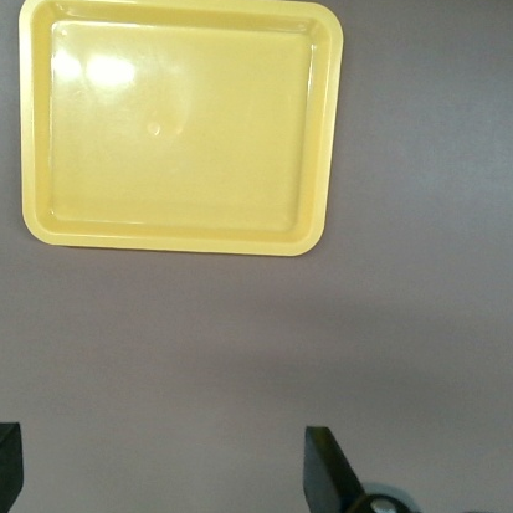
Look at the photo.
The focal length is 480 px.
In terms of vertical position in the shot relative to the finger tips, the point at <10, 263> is further up.
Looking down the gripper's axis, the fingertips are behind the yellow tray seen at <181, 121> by 0.394 m.
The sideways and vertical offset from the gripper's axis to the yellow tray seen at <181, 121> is 0.005 m left and 0.172 m up.
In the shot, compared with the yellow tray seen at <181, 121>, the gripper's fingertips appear lower.
